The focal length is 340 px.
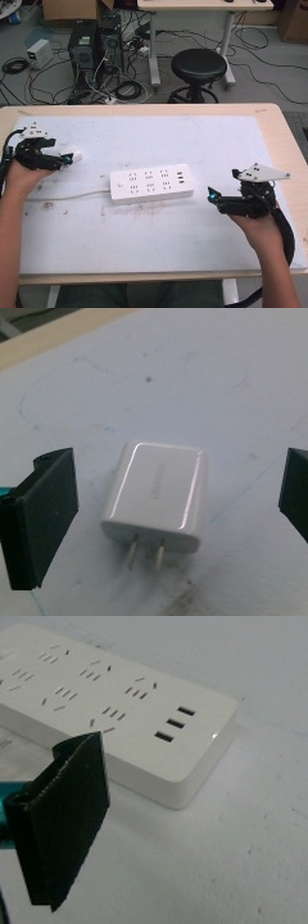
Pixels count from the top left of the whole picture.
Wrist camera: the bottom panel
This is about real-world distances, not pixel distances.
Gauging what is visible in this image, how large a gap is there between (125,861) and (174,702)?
109mm

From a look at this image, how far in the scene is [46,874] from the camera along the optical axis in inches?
3.11

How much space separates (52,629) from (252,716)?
0.233m

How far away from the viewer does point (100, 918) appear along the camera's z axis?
0.577 feet

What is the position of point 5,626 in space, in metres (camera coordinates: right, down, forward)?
(-0.150, -0.148, 0.374)

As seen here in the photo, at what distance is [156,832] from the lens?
204mm

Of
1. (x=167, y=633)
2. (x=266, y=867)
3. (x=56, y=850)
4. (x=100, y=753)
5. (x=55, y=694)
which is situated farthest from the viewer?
(x=167, y=633)

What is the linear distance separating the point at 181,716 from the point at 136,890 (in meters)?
0.111

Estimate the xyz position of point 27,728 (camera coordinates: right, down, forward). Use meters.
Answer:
(-0.086, -0.029, 0.250)

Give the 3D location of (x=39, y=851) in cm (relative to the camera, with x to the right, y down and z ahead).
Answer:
(-2.4, 1.8, 7.7)

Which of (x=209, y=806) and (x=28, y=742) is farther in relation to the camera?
(x=28, y=742)

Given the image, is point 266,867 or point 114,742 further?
point 114,742

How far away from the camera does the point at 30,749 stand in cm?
25.6

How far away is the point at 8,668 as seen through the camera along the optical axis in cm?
27.2

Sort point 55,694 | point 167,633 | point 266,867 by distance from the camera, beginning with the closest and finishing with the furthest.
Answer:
point 266,867, point 55,694, point 167,633

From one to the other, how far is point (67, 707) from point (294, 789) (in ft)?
0.533

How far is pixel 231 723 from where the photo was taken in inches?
9.05

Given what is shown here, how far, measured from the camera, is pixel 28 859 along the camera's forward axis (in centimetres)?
7.8

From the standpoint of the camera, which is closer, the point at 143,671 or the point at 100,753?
the point at 100,753

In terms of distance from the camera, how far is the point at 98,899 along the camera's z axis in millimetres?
182

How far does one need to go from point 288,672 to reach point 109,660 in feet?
0.523

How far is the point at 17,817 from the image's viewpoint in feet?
0.249

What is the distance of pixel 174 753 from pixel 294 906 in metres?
0.107
